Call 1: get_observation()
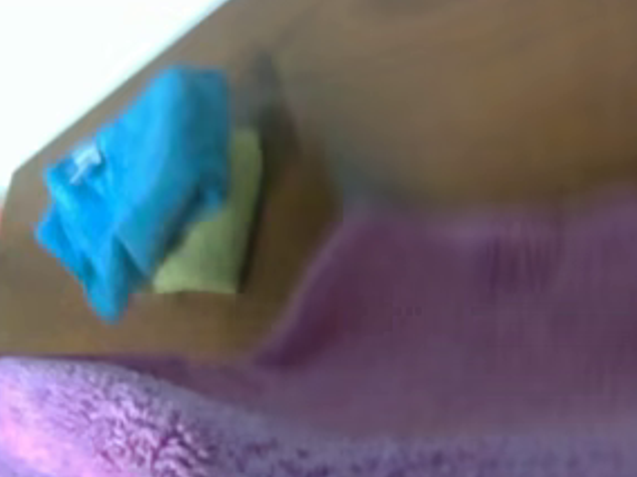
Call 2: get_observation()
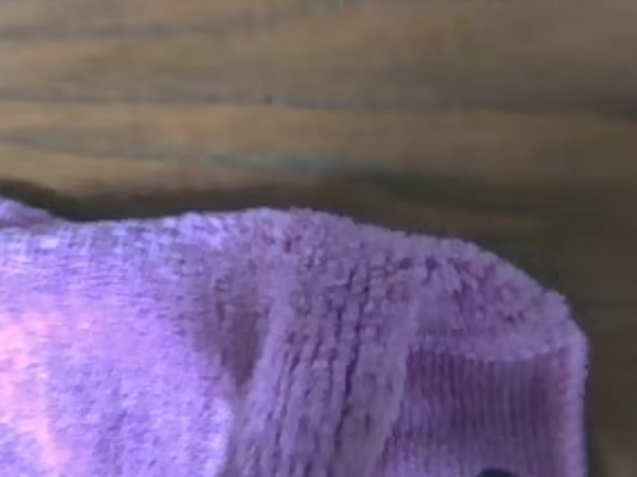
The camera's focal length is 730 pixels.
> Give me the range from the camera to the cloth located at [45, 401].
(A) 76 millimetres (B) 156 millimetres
(B) 156 millimetres
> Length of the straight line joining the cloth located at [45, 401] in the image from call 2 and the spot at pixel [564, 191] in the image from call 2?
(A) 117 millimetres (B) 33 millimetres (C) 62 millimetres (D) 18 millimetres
(A) 117 millimetres
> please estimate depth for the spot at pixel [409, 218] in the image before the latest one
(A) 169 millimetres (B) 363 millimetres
(B) 363 millimetres
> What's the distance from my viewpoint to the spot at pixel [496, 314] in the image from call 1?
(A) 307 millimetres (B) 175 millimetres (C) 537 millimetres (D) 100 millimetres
(A) 307 millimetres
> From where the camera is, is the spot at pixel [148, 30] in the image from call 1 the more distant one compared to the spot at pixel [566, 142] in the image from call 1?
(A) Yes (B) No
(A) Yes
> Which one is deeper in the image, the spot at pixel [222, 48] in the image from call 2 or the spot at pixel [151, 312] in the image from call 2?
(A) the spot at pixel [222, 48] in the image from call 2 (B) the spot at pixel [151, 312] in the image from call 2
(A) the spot at pixel [222, 48] in the image from call 2
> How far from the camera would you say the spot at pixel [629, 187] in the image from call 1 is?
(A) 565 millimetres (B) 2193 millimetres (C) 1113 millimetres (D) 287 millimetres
(D) 287 millimetres
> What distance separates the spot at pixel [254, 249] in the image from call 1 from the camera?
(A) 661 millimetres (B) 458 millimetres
(B) 458 millimetres
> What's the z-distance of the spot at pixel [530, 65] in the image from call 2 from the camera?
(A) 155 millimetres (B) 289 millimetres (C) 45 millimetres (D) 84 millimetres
(A) 155 millimetres
